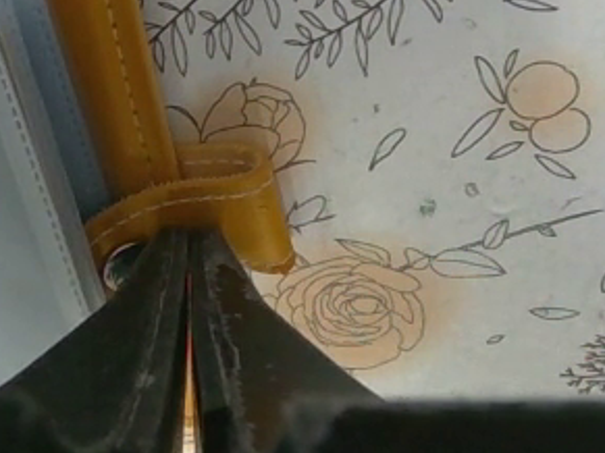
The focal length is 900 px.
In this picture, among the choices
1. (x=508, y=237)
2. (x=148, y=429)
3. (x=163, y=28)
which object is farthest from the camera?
(x=508, y=237)

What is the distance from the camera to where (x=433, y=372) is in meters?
0.17

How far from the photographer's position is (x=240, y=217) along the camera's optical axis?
14.5 cm

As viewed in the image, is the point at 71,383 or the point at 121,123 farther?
the point at 121,123

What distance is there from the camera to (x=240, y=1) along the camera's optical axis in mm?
130

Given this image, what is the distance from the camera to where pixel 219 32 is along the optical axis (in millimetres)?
132

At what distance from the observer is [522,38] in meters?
0.13

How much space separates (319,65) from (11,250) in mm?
55

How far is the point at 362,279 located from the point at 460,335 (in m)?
0.02

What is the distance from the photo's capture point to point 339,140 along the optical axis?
0.469 ft

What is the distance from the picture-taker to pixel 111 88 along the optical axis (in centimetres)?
13.2

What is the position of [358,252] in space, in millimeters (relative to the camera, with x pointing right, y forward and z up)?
(9, 156, -4)

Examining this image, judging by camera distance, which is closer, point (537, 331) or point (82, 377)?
point (82, 377)

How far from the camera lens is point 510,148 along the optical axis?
0.469 feet

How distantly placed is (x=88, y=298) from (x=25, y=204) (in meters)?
0.02

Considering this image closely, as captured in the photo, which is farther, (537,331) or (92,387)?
(537,331)

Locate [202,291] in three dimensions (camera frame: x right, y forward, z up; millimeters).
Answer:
(-13, 113, -8)

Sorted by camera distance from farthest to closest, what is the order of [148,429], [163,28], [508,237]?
[508,237]
[163,28]
[148,429]

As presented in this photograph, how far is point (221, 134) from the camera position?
0.14 metres

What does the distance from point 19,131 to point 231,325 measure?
1.79 inches

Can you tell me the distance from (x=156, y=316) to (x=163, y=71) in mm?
49

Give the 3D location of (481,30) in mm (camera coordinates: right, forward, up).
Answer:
(25, 131, 28)
